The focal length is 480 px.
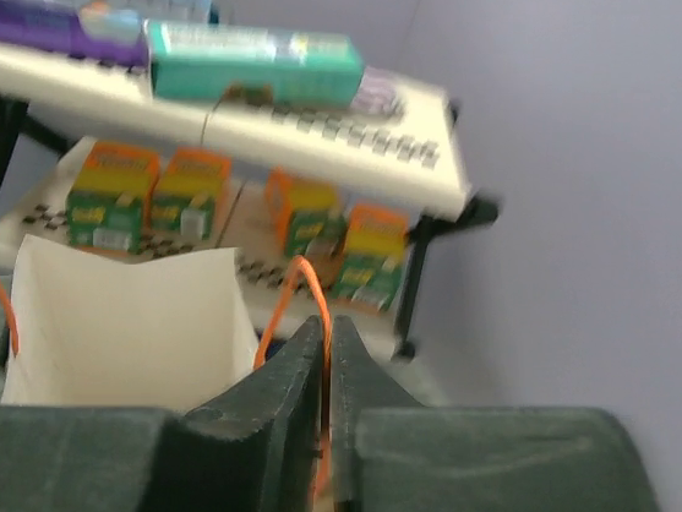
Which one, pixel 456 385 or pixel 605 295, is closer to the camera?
pixel 605 295

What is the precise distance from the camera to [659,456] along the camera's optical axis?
0.497 meters

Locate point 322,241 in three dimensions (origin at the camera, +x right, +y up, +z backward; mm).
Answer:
(-23, 17, -604)

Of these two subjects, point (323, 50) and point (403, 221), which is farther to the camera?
point (403, 221)

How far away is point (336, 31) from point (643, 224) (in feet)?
1.659

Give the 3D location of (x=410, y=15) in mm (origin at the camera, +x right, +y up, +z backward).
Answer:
(110, 378, -760)

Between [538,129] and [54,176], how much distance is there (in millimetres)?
612

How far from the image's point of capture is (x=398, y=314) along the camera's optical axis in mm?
565

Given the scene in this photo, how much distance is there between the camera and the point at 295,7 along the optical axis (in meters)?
0.692

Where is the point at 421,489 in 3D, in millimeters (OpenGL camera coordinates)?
(5, -15, -30)

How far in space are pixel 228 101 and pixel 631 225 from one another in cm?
43.3

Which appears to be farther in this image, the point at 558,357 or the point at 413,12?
the point at 413,12

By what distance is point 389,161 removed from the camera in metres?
0.433

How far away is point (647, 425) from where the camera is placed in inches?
19.99

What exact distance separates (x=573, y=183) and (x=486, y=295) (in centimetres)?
21.2

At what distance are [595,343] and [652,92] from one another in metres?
0.279

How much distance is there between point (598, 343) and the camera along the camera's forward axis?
0.554 meters

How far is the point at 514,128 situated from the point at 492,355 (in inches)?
12.87

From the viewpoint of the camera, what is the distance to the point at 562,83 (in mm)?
579

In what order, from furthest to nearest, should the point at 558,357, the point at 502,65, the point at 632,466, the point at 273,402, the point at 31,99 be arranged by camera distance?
the point at 502,65
the point at 558,357
the point at 31,99
the point at 273,402
the point at 632,466

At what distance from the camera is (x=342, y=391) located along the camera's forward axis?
0.286 ft

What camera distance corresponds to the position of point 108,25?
41.2 centimetres

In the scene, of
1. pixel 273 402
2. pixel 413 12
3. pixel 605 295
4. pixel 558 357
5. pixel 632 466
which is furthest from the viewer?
pixel 413 12
